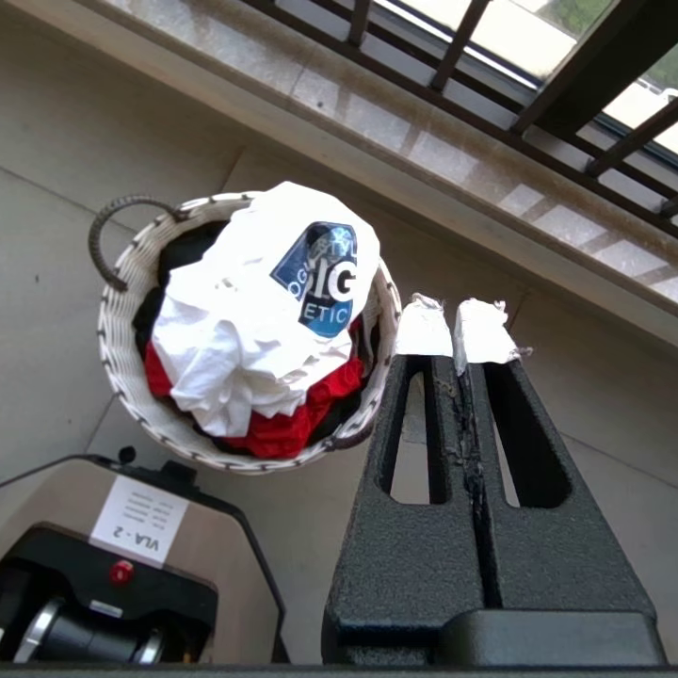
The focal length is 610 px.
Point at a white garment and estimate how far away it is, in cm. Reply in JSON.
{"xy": [264, 304], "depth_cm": 68.3}
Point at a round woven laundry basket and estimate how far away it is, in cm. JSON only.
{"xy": [163, 420], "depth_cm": 82.1}
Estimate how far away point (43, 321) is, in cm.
110.9
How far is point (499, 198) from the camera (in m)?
0.966
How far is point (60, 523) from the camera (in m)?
0.831
